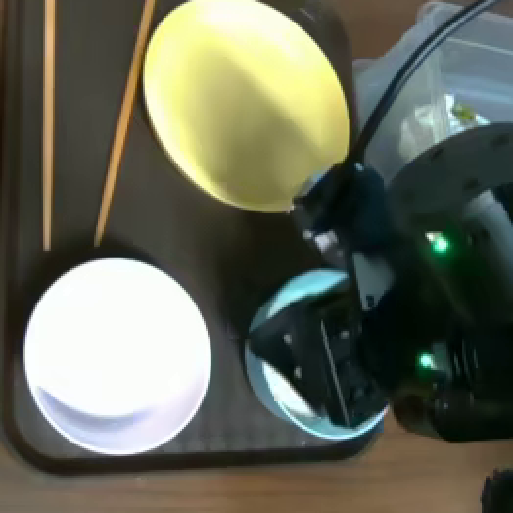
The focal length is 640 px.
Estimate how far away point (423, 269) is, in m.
0.244
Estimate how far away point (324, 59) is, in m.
0.537
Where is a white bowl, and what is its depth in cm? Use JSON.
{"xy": [118, 349], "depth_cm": 43.1}
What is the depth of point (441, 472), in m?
0.530
